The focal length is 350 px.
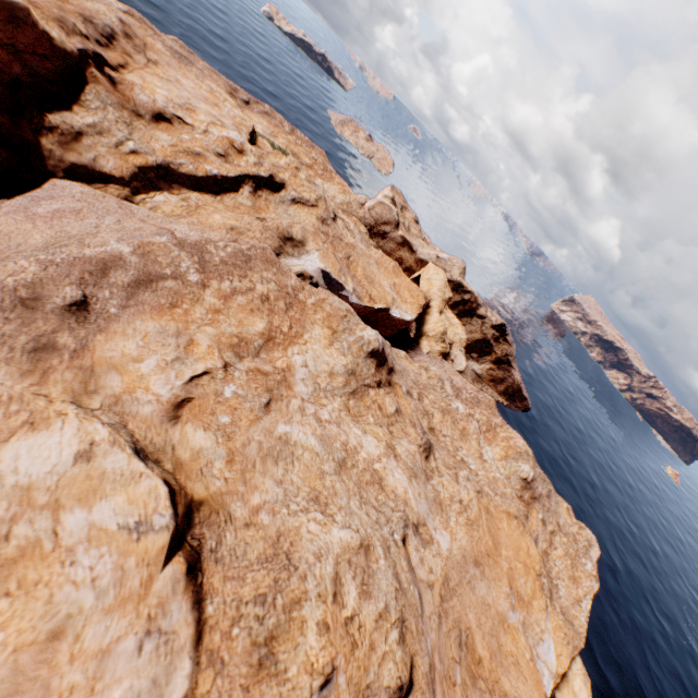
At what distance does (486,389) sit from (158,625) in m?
66.0

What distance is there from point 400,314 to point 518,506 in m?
23.4

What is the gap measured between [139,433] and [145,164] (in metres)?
22.5

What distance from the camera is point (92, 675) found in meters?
9.63

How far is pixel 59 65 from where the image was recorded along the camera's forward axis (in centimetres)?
2436

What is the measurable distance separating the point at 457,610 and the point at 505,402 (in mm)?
56981

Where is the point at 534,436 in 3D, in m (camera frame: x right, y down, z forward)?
(37.26, 17.59, 69.94)

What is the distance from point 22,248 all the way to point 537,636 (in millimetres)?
36697

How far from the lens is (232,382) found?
1962cm

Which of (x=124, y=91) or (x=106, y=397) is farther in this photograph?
(x=124, y=91)

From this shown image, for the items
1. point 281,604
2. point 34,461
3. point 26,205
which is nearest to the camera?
point 34,461

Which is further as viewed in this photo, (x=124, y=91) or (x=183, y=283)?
(x=124, y=91)

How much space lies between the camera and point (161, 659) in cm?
1074

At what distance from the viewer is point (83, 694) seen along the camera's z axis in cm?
937

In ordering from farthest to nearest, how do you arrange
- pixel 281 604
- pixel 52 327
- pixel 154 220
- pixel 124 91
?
pixel 124 91 > pixel 154 220 > pixel 52 327 > pixel 281 604

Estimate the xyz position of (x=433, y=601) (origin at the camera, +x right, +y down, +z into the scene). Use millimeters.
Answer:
(4462, 13327, 18422)

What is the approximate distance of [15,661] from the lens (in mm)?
8906

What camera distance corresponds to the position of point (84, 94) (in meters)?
25.8

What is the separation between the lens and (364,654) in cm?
1366

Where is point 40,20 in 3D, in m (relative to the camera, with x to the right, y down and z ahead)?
(-20.73, -22.13, 23.48)

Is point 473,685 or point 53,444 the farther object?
point 473,685

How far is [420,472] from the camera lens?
24250 millimetres

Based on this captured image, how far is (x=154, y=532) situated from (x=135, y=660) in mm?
3392
